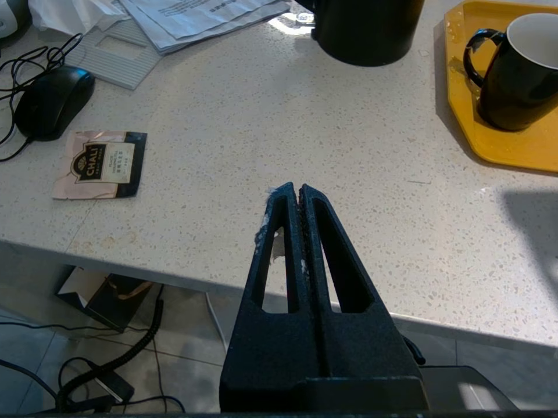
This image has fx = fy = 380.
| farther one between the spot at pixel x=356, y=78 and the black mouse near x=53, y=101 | the spot at pixel x=356, y=78 |
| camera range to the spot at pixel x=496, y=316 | 13.4 inches |
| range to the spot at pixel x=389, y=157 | 17.0 inches |
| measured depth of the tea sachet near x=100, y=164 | 16.1 inches |
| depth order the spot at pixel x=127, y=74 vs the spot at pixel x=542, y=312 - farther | the spot at pixel x=127, y=74 |
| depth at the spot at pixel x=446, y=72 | 18.6 inches |
